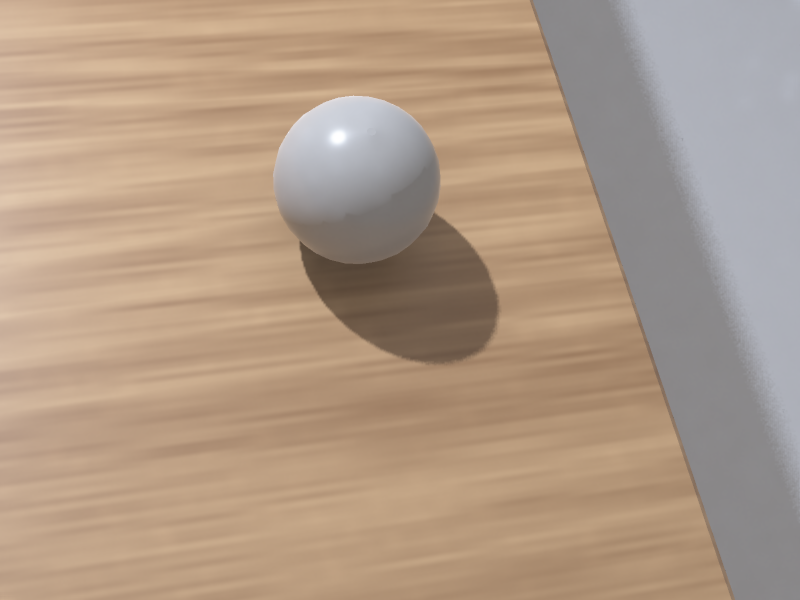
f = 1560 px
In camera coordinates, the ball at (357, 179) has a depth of 37.7 centimeters.
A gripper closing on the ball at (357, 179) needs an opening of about 4.1 centimeters.
